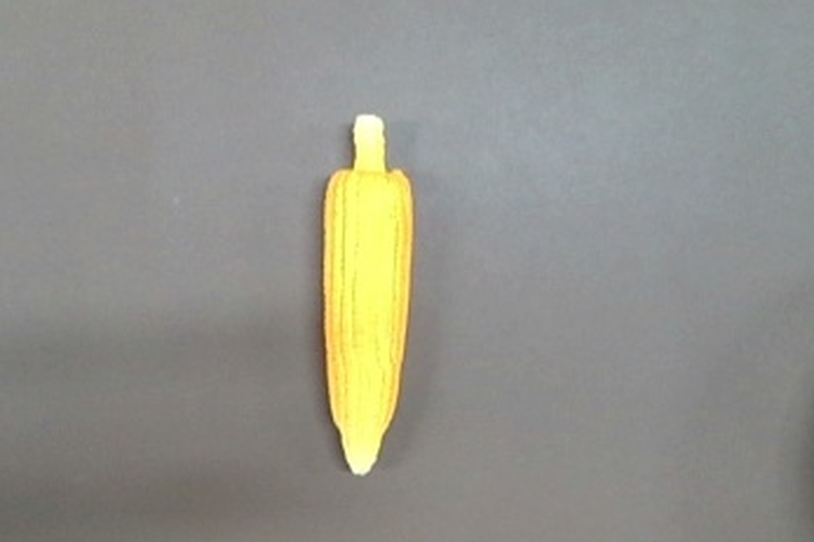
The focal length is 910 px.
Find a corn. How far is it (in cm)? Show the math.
Location: (369, 202)
Edges: (368, 116), (368, 472)
Span in pixels = 472 − 116 = 356 px
Physical span ≈ 20.9 cm
Distance = focal length × physical span / span in pixels = 910 × 20.9 / 356 = 53.4 cm
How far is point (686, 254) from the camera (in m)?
0.547
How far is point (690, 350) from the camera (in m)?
0.559
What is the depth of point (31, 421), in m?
0.585
